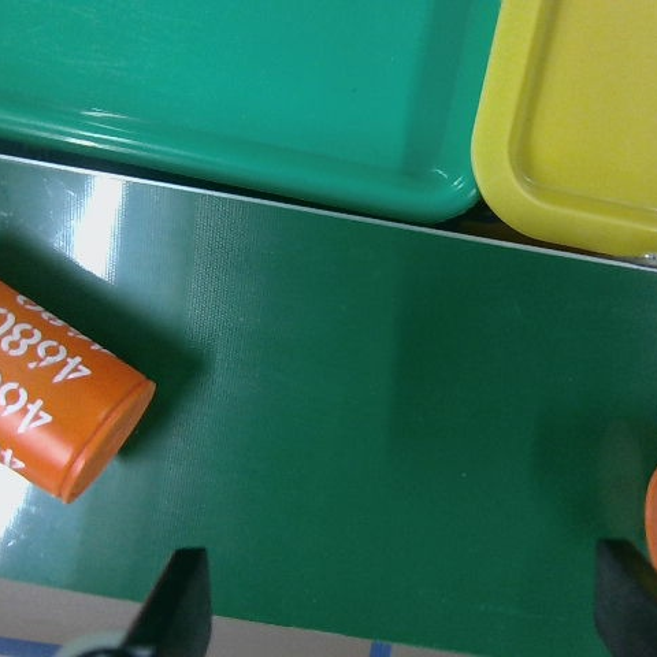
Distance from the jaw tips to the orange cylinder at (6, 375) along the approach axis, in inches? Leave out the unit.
1.1
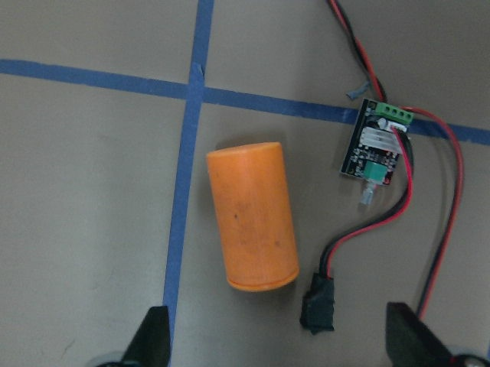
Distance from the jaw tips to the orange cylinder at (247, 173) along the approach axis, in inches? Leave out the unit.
1.6
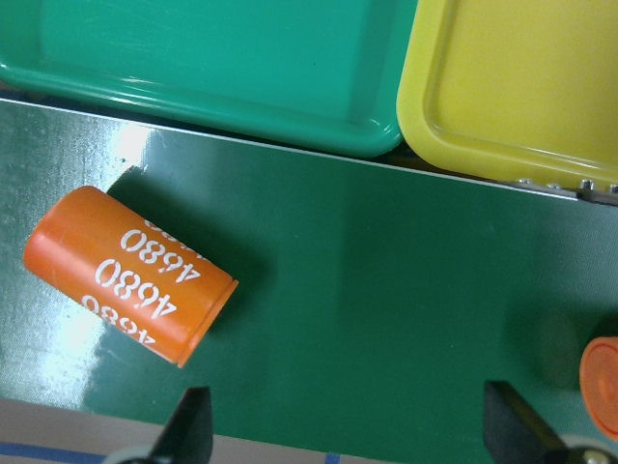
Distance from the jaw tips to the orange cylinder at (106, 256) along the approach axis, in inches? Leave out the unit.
1.1
